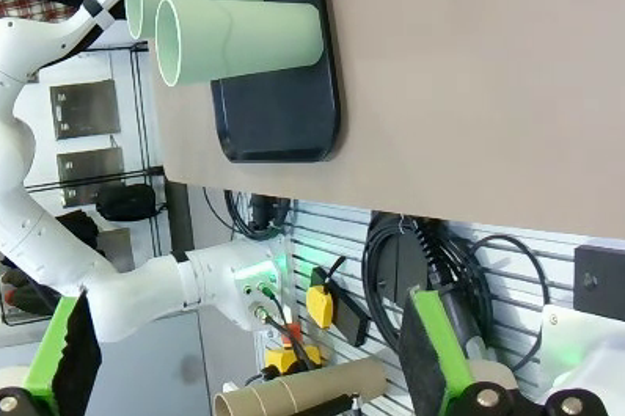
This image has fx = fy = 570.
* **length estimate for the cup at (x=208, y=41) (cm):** 17.1
